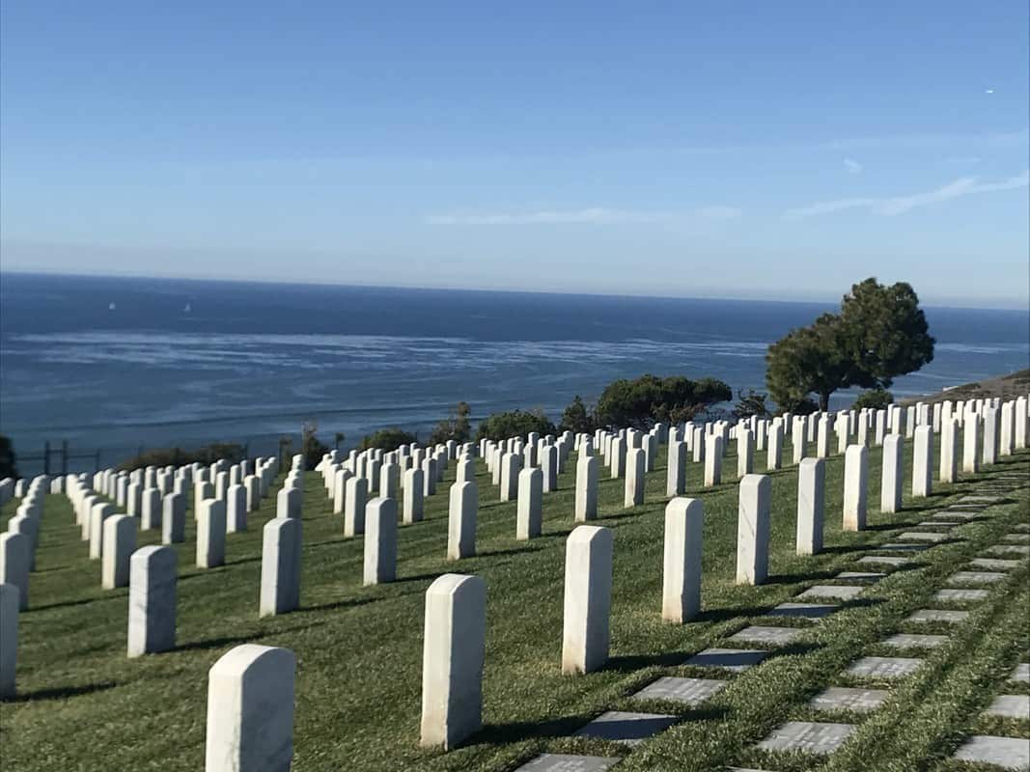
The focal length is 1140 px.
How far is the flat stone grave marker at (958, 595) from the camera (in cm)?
789.1
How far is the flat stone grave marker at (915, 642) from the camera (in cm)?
673.4
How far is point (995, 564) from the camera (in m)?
8.969
